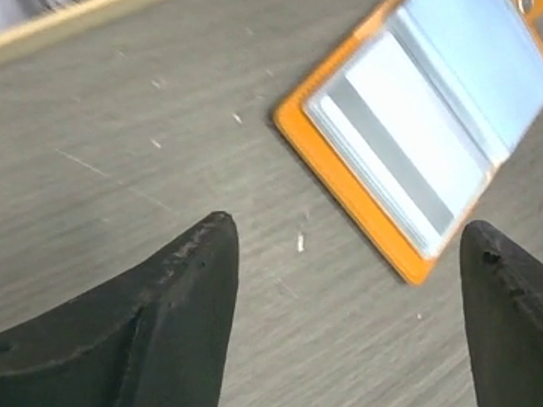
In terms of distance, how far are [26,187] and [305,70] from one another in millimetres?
119

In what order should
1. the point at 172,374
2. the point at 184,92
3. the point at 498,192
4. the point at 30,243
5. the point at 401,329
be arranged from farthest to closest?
the point at 498,192
the point at 401,329
the point at 184,92
the point at 30,243
the point at 172,374

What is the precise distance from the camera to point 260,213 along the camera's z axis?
10.51 inches

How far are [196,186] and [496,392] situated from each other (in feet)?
0.548

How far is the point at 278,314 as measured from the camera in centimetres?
26.9

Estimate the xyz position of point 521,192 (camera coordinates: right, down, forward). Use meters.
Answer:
(0.133, -0.006, 0.335)

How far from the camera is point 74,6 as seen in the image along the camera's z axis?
0.645 feet

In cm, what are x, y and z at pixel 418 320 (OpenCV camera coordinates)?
(6.9, 5.4, 30.1)

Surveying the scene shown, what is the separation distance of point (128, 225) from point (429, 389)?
0.158 metres

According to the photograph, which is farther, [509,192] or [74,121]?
[509,192]

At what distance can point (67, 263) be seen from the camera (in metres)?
0.235

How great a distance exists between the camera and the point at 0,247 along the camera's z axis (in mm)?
226

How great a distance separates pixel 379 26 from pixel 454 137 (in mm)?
63

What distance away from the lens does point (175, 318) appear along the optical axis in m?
0.102

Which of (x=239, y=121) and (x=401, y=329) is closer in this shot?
(x=239, y=121)

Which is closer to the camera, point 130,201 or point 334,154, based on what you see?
point 130,201

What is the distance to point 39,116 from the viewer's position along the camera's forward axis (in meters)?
0.231

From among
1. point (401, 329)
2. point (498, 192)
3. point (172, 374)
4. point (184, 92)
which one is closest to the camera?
point (172, 374)

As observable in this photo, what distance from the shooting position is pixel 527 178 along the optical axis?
1.108 feet

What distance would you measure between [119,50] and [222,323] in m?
0.142

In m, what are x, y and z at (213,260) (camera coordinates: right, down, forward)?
(-0.010, 0.010, 0.125)

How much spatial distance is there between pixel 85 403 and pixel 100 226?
175 millimetres

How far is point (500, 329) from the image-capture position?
0.338 feet
